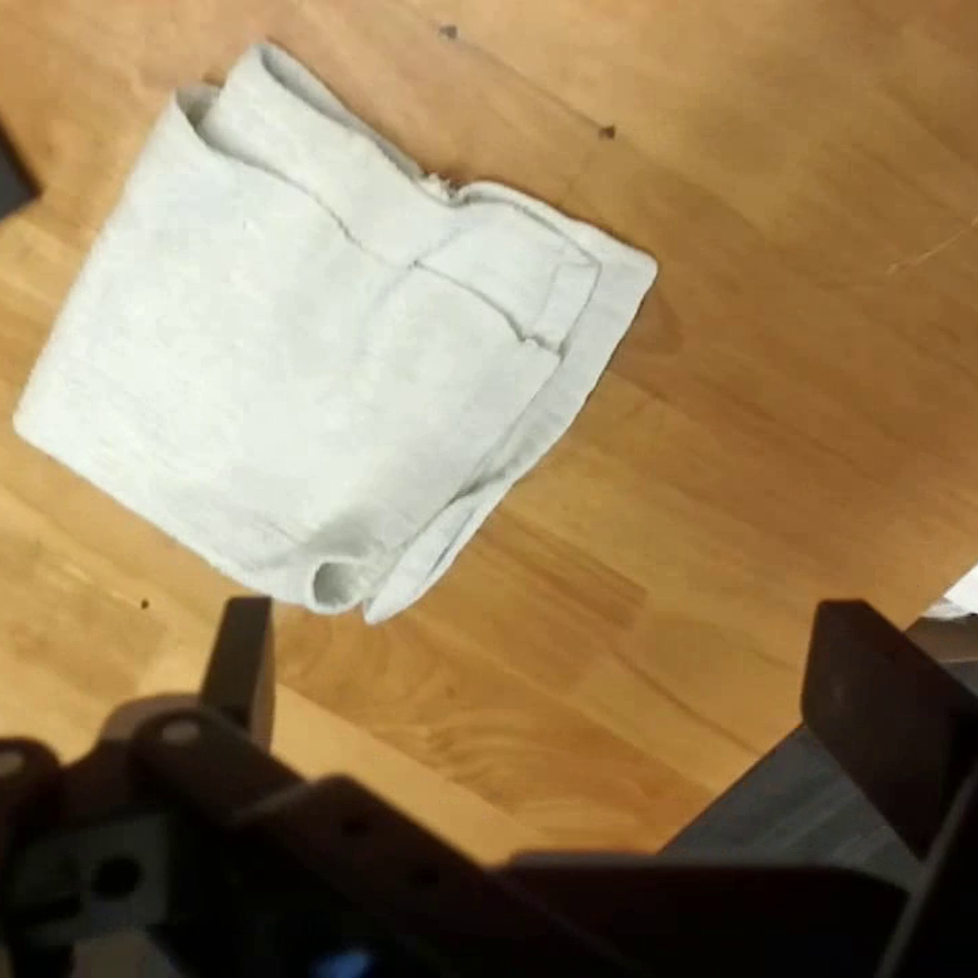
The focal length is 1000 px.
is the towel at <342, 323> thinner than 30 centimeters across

yes

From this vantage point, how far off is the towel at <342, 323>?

Close to 41.2 centimeters.

